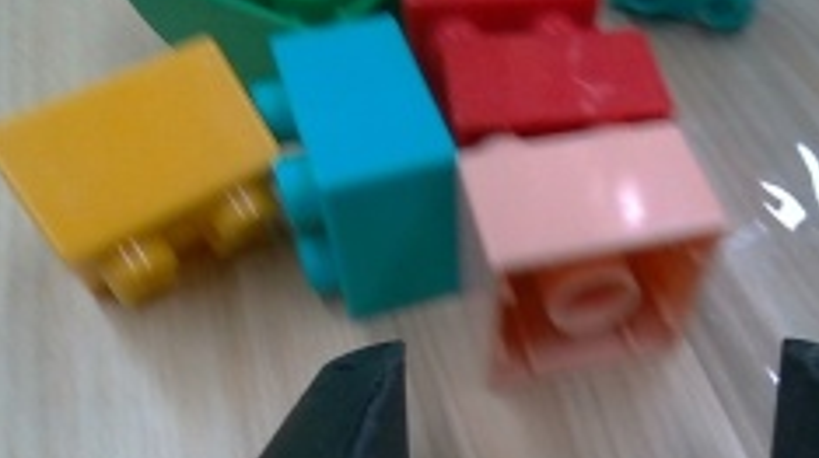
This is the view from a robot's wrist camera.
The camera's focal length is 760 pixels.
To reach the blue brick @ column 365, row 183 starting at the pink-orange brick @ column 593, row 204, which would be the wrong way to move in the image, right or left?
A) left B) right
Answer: B
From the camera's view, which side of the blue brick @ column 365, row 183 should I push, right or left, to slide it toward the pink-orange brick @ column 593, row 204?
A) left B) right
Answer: A
